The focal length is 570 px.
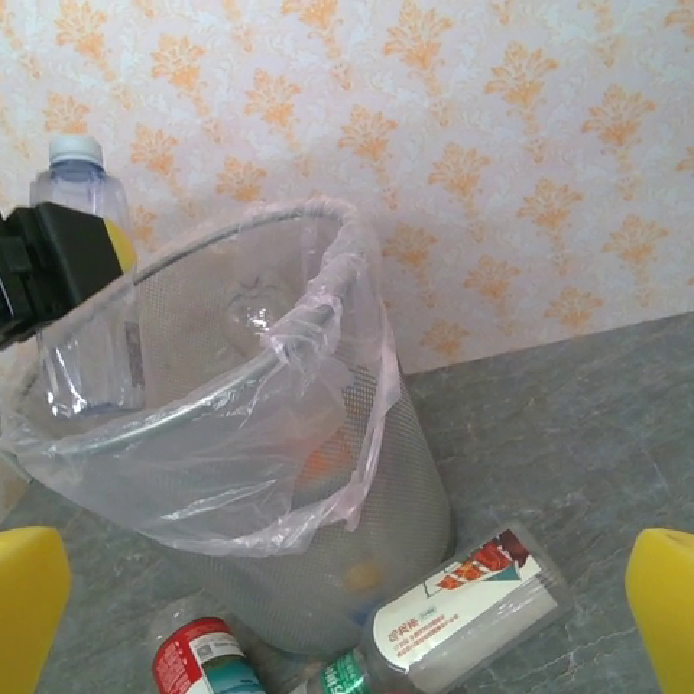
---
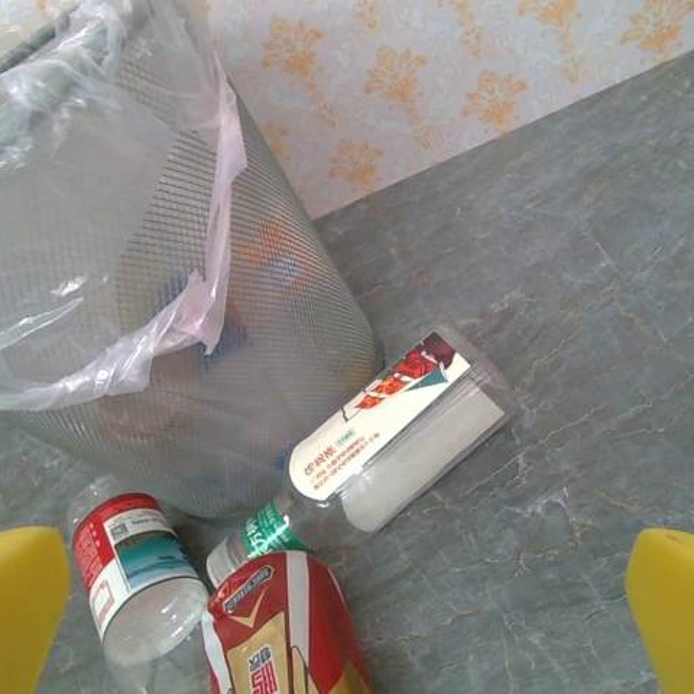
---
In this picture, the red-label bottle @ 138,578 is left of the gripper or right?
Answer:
Left
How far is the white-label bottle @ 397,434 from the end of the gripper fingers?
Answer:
8.4 inches
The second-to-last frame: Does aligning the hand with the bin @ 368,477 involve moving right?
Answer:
Yep
